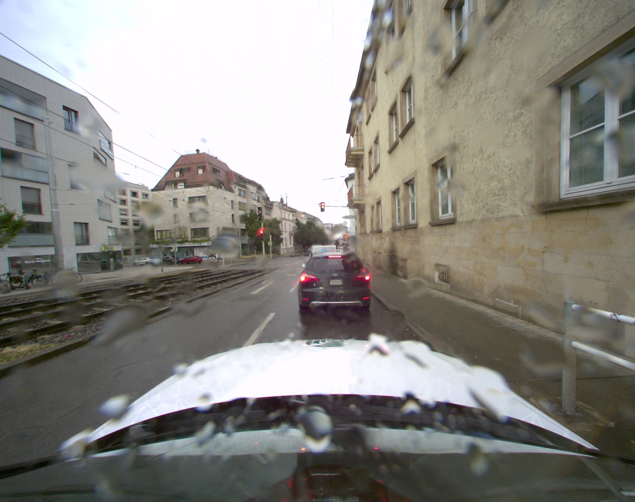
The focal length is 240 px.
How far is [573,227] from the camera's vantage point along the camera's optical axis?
10.8ft

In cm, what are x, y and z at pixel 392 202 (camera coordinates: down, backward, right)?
(-229, -1176, 348)

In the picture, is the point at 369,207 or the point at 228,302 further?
the point at 369,207

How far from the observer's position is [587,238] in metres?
3.12

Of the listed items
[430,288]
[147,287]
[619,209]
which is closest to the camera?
[619,209]

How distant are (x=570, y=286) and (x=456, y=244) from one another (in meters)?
2.91

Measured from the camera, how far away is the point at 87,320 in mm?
5908

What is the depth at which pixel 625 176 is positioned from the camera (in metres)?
2.88

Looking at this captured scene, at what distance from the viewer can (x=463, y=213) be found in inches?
228

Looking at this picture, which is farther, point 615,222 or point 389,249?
point 389,249

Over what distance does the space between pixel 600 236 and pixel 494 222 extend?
1.84 metres

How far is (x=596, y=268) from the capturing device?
9.95 feet

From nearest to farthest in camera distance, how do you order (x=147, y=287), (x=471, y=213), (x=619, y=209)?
(x=619, y=209) → (x=471, y=213) → (x=147, y=287)

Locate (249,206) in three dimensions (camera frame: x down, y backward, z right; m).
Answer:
(-10.70, -60.05, -18.22)

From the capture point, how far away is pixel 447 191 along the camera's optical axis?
6915mm

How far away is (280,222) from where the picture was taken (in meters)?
66.4

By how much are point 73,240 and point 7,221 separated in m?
11.1

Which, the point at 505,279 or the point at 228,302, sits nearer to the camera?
the point at 505,279

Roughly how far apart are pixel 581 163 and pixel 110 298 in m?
14.4

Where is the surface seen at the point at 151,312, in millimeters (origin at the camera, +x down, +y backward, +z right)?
(1503, -5784, -4157)

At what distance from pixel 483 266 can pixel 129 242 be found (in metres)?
85.0

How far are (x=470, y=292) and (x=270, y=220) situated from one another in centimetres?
6258

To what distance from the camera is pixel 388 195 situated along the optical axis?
12298 mm
